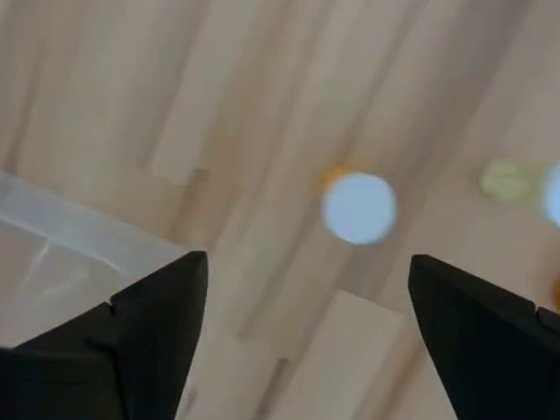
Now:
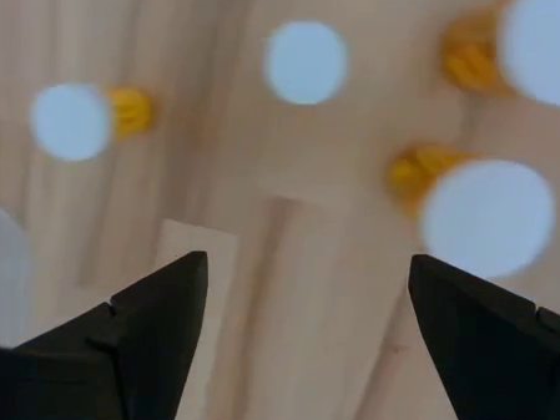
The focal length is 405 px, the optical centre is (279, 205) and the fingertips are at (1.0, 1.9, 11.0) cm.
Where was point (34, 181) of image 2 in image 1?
[227, 232]
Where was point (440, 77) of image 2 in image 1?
out of view
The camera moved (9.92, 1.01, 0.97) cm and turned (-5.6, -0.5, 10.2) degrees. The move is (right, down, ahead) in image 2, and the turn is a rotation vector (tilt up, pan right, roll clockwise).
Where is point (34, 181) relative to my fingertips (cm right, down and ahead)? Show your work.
In image 1: (227, 232)
Lens distortion: small
Without the rotation = (227, 232) rotated by (5.6, 0.5, -10.2) degrees = (233, 201)
Disparity in x = 233 - 34 = 199 px
Pixels from centre = 233 - 279 = -46 px
Depth = (focal length * move right - pixels from centre * move ahead) / disparity = (405 * 9.92 - (-46) * 0.97) / 199 = (4017.6 - (-44.62)) / 199 = 4062.22 / 199 = 20.4 cm
Right of the camera ~ -12.5 cm
Down from the camera ~ -1.2 cm
Offset = (right, down, depth) - fingertips = (-12.5, -1.2, 20.4) - (1.0, 1.9, 11.0) = (-13.5, -3.1, 9.4) cm
Between the fingers? no
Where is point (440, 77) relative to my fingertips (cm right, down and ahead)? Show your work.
In image 1: out of view, so can't triangulate
Depth ~ 19.2 cm
Right of the camera = (x - centre x) * depth / focal length = (440 - 279) * 19.2 / 405 = 7.6 cm
Down from the camera = (y - centre y) * depth / focal length = (77 - 205) * 19.2 / 405 = -6.1 cm
Offset = (right, down, depth) - fingertips = (7.6, -6.1, 19.2) - (1.0, 1.9, 11.0) = (6.6, -8.0, 8.2) cm
Between the fingers? no
